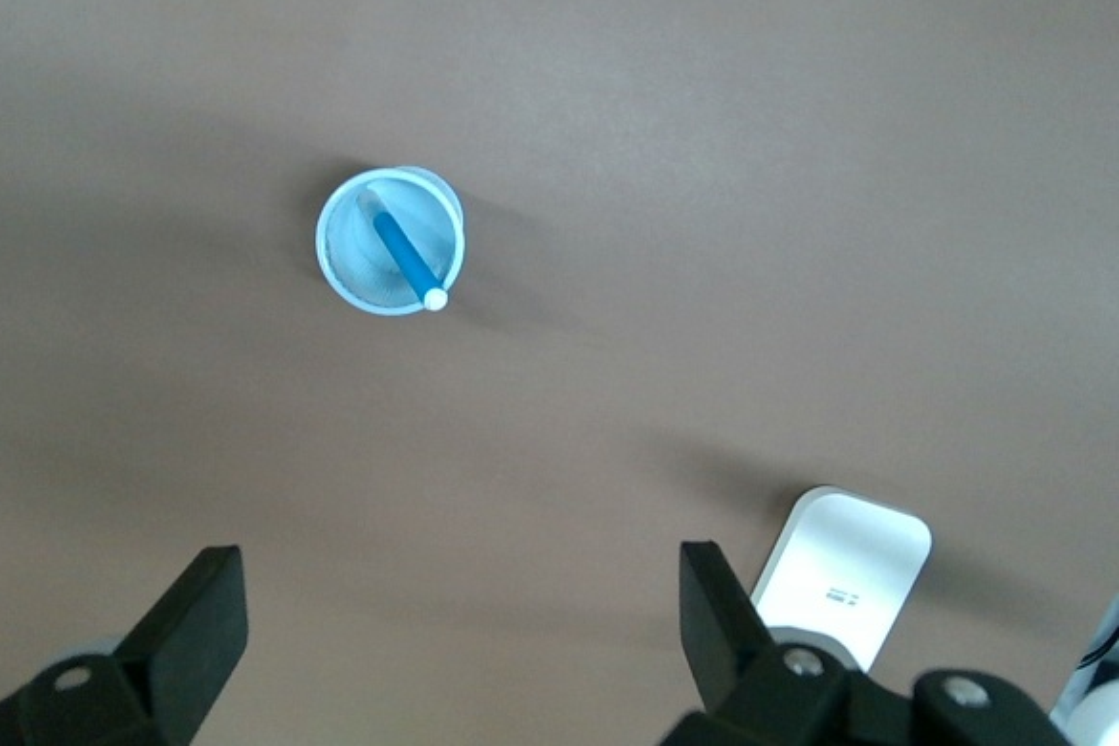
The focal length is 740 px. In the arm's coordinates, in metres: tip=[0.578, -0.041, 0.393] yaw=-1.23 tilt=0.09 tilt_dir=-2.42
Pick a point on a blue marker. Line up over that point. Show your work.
Blue marker: pixel (419, 276)
Spot straight below the gripper: (474, 266)
Offset right in the image ≈ -0.031 m
Offset up in the image ≈ 0.011 m
Image right, in the arm's axes = (cos(yaw), sin(yaw)) = (cos(-1.23), sin(-1.23)) = (0.334, -0.942)
Image up, in the arm's axes = (-sin(yaw), cos(yaw)) = (0.942, 0.334)
Move = offset right × image right + offset up × image up = -0.031 × (0.334, -0.942) + 0.011 × (0.942, 0.334) = (0.000, 0.033) m
Target = tip + move = (0.578, -0.041) + (0.000, 0.033) = (0.578, -0.008) m
Distance to move = √(0.000² + 0.033²) = 0.033 m
Lined up already (within 0.02 m)? 0.033 ≥ 0.02, so no
